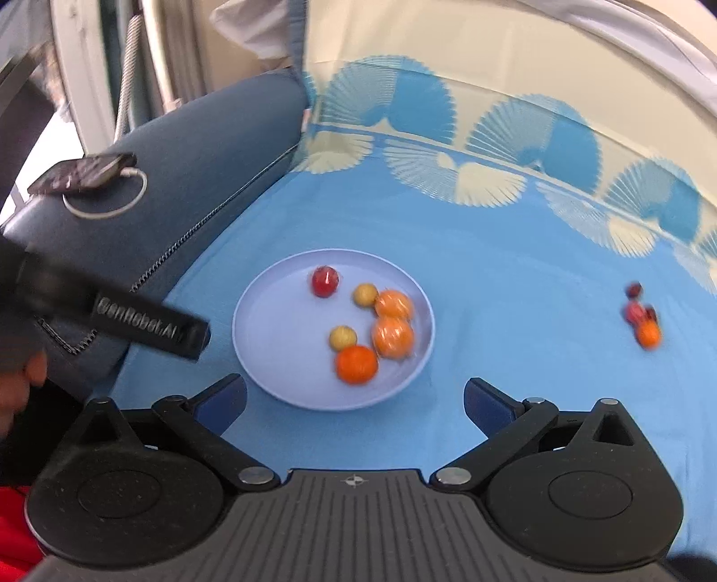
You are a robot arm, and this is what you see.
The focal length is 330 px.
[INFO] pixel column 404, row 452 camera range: 255 millimeters
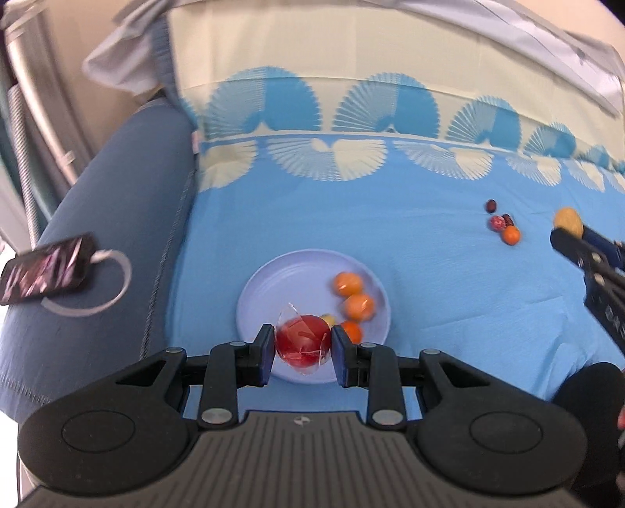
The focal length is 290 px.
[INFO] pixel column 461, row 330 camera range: 362 millimeters
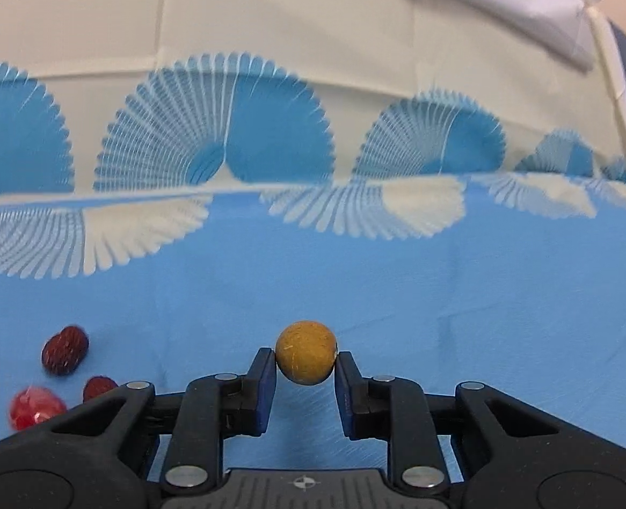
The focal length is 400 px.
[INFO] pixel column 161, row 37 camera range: 362 millimeters
